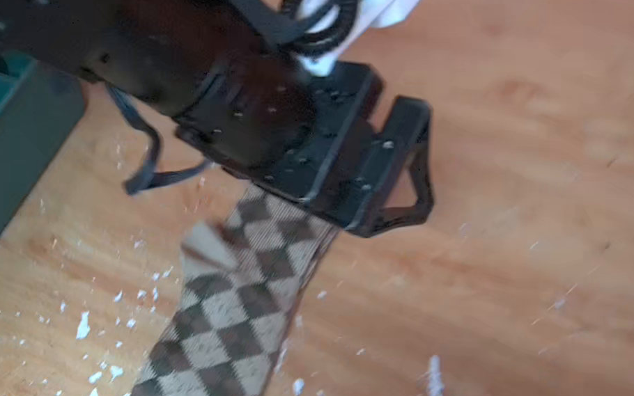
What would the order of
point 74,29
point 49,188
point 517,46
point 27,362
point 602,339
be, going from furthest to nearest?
point 517,46 > point 49,188 > point 602,339 > point 27,362 > point 74,29

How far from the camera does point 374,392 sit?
1.026ft

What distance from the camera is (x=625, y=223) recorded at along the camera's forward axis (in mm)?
391

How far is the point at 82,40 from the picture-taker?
15.3cm

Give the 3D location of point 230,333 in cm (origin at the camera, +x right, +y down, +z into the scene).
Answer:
(-6.3, 9.1, 32.3)

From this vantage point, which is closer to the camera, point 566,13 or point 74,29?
point 74,29

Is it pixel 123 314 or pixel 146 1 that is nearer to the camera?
pixel 146 1

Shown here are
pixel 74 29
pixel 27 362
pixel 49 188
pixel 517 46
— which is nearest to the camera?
pixel 74 29

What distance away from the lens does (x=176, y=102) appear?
19.4 cm

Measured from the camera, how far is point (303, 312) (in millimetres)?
341

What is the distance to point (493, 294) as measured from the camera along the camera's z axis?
0.355 m

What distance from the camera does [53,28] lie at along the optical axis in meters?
0.144

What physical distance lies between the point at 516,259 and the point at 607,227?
7.2 cm

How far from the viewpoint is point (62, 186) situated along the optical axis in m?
0.388

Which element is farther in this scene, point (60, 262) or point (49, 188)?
point (49, 188)

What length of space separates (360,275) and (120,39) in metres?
0.244

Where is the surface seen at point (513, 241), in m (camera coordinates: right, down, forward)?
(0.141, 0.033, 0.379)

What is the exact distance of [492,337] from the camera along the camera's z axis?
33.9 centimetres

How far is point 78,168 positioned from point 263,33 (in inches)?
10.72

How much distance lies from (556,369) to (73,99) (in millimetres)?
429

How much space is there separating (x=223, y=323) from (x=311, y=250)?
8.4 cm

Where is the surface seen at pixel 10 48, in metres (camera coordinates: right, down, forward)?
(-0.097, -0.044, 0.138)

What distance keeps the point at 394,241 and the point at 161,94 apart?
0.233 m
